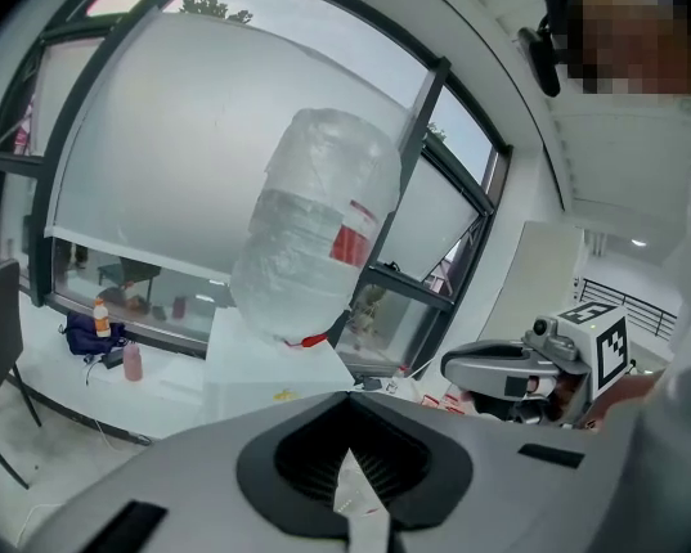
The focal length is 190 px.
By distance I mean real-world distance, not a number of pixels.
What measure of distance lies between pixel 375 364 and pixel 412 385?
1.146 feet

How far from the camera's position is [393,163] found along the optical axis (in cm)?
34.0

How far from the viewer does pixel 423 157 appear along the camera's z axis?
3.400 feet

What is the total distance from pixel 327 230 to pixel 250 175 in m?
0.696

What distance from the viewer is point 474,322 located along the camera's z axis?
121.4cm

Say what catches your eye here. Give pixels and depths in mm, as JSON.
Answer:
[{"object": "bottle", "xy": [315, 224], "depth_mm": 294}]

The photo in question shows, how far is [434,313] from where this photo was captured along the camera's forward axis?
146.0 centimetres

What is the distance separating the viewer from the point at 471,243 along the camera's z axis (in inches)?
54.21

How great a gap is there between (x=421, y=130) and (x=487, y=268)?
1035 mm

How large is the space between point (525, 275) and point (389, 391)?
3.888ft

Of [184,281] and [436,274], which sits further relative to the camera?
[436,274]

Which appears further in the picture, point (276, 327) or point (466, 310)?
point (466, 310)

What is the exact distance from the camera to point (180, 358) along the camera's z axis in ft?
2.330

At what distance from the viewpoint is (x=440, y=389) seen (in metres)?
1.223

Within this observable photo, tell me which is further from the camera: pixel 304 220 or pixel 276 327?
pixel 276 327

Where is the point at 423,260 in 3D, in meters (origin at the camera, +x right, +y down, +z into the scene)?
(0.562, -0.122, 1.338)

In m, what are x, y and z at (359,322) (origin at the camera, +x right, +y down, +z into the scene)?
(0.095, 0.307, 1.276)

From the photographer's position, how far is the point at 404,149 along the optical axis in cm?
90.4
